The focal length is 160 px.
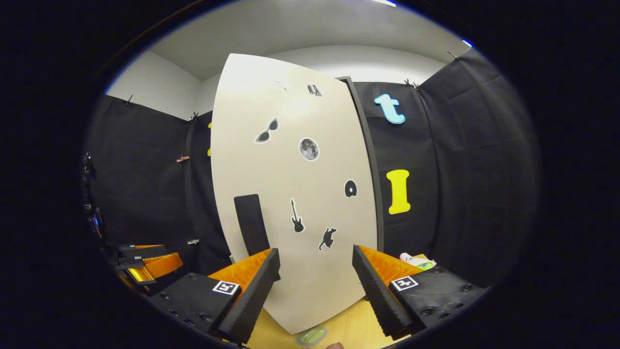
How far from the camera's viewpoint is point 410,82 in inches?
33.99

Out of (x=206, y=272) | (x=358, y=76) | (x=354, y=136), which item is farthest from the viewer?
(x=358, y=76)

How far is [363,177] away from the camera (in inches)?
13.74

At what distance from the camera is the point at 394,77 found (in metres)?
0.885

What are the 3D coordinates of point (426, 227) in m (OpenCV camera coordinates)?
(0.838, 0.400, 0.848)

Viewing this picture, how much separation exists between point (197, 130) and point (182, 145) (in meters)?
0.171

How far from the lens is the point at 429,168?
2.769ft

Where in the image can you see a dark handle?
[252,226]

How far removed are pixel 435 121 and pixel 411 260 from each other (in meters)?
1.021

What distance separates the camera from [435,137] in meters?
0.809

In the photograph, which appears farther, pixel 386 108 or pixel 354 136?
pixel 386 108

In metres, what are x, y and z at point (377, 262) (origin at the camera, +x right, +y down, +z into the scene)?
(0.057, 0.081, 0.105)

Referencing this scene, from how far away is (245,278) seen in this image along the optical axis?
0.085 meters

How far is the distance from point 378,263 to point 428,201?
3.506 ft

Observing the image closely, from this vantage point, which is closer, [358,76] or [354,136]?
[354,136]

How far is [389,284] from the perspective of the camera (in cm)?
6.9

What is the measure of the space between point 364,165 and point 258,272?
1.095 feet

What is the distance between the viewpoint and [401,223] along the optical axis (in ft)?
2.846
